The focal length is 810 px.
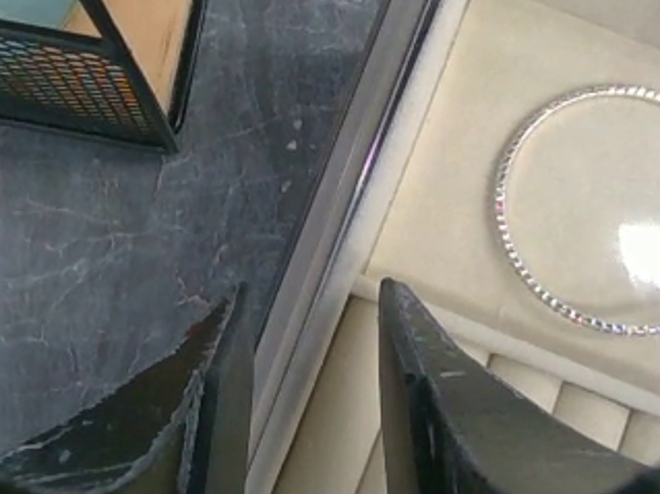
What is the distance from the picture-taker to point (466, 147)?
0.181 m

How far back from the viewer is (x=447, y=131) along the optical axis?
18.1cm

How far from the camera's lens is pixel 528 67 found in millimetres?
182

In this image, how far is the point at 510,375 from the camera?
17.5 cm

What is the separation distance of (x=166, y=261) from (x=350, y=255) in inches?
4.20

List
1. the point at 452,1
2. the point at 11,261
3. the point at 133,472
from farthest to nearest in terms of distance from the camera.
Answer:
the point at 11,261
the point at 452,1
the point at 133,472

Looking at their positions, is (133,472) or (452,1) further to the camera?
(452,1)

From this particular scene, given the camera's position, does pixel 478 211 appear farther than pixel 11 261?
No

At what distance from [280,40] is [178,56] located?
3.4 cm

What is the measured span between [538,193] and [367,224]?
0.044 meters

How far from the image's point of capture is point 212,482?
0.095m

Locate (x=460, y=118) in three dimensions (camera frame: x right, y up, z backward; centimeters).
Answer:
(2.9, 2.9, -18.1)

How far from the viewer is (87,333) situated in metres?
0.250

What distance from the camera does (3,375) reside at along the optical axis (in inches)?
9.70

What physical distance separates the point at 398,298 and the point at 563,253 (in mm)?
56

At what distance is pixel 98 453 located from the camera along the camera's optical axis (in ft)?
0.257

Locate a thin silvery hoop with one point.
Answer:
(625,211)

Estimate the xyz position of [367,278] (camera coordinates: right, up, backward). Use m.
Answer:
(0.008, -0.006, -0.175)
